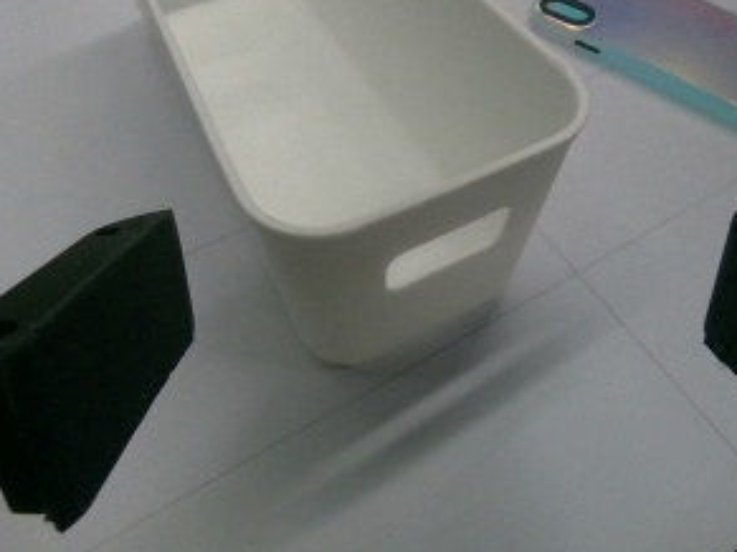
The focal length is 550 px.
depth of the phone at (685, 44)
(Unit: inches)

It's about 11.2 inches away.

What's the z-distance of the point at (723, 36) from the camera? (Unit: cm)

28.6 centimetres, roughly.

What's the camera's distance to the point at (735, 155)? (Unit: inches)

It's about 9.9 inches away.

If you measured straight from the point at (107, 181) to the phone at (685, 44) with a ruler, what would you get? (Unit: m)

Straight line: 0.304 metres.

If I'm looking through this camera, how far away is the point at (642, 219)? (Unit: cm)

Somewhere near 23.7 centimetres.

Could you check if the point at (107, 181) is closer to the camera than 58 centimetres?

yes

